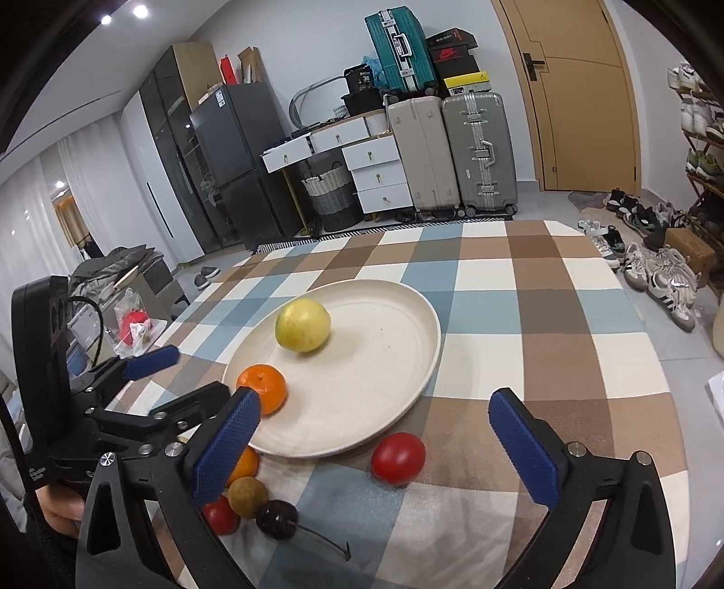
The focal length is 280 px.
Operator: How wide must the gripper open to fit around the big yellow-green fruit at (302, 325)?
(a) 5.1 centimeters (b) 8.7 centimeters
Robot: a
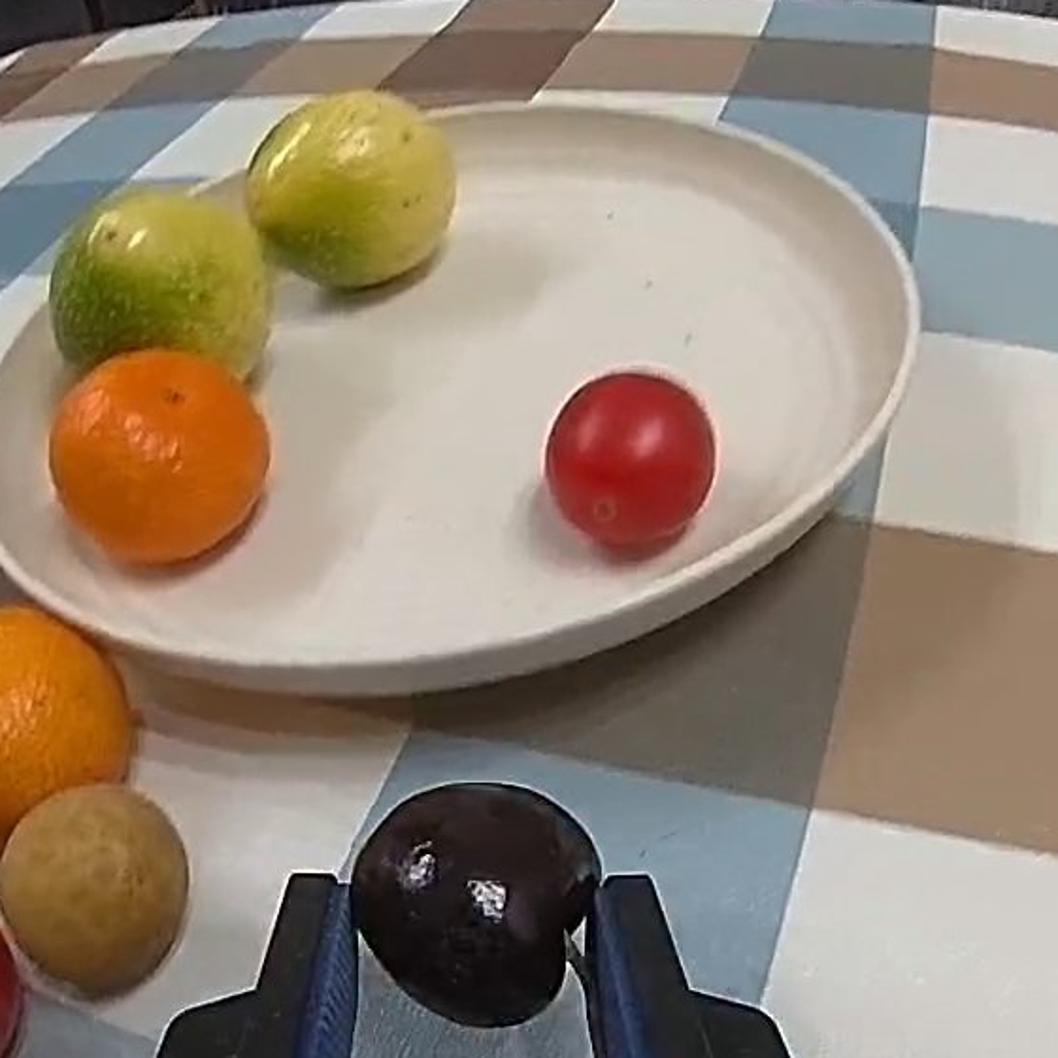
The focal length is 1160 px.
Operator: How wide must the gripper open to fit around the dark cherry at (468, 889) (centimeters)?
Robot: 2.3 centimeters
